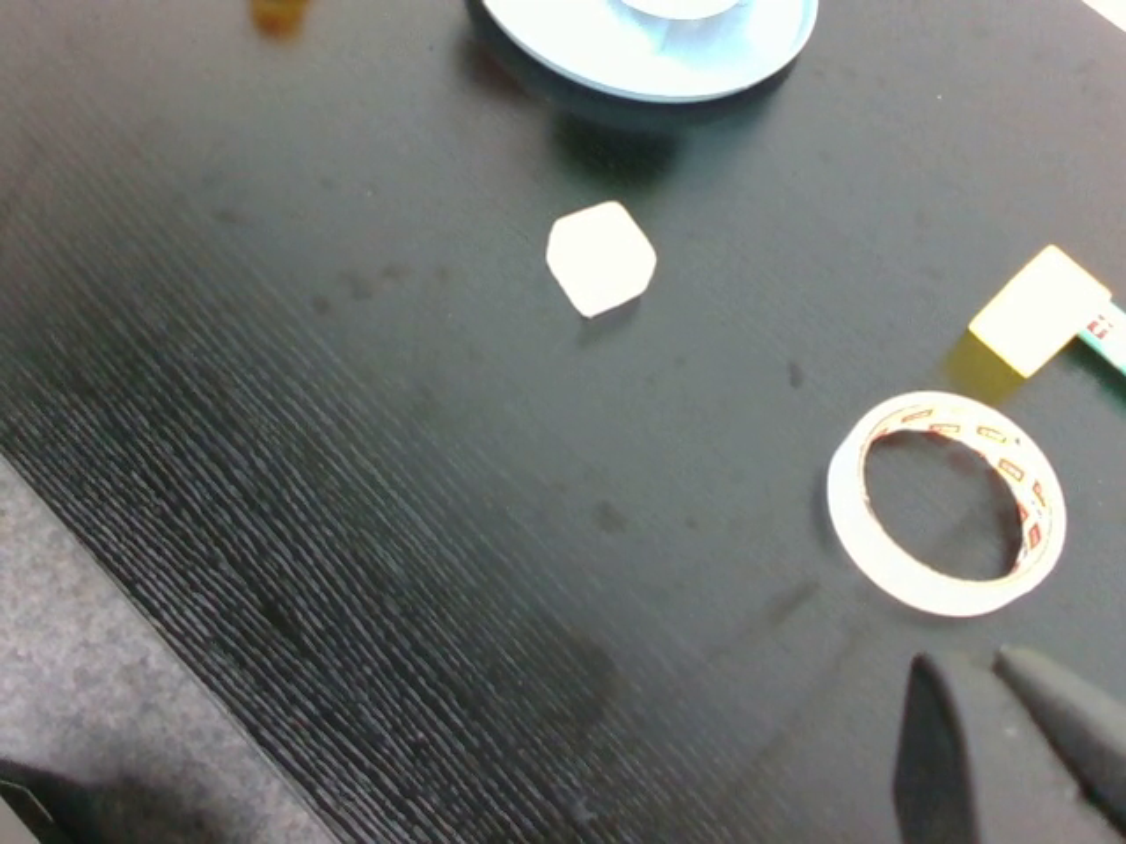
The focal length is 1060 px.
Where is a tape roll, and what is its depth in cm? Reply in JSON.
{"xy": [949, 503], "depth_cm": 45.0}
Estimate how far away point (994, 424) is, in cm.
45.2
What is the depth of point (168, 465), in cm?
39.8
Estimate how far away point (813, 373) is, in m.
0.467
